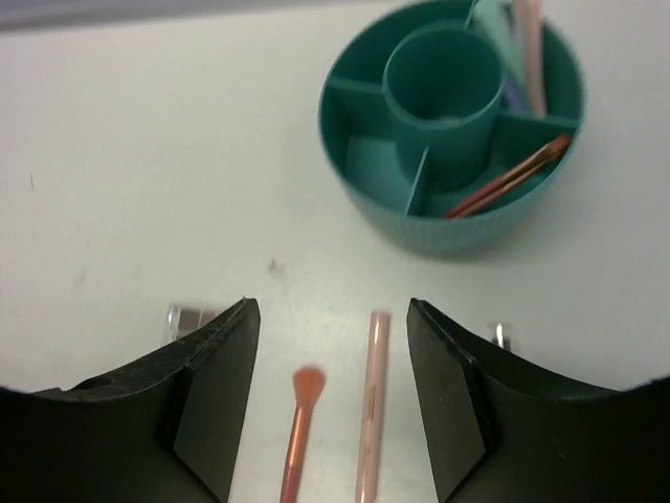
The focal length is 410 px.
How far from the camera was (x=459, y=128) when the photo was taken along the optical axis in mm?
217

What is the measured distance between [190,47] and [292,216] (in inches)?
8.43

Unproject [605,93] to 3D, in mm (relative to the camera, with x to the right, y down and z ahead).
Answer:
(203, -115, 301)

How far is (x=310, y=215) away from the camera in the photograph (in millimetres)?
335

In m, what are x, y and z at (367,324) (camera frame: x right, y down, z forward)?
(0.027, 0.055, 0.305)

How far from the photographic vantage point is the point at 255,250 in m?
0.339

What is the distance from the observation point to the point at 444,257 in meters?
0.302

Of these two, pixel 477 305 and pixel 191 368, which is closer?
pixel 191 368

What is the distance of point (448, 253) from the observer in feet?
0.991

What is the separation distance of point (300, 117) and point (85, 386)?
0.316 m

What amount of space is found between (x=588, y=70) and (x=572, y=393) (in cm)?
33.1

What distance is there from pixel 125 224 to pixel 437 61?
29.8 cm

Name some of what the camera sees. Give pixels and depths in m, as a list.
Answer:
- table (126, 157): 0.392 m
- pale pink stick (370, 403): 0.290 m
- orange brush (298, 430): 0.296 m
- teal cup (461, 225): 0.234 m

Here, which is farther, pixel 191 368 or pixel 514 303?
pixel 514 303

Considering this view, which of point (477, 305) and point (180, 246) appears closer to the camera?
point (477, 305)

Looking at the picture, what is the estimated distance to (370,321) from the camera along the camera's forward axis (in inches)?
12.00

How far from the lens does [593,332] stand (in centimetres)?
26.9

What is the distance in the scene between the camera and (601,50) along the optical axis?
309 millimetres
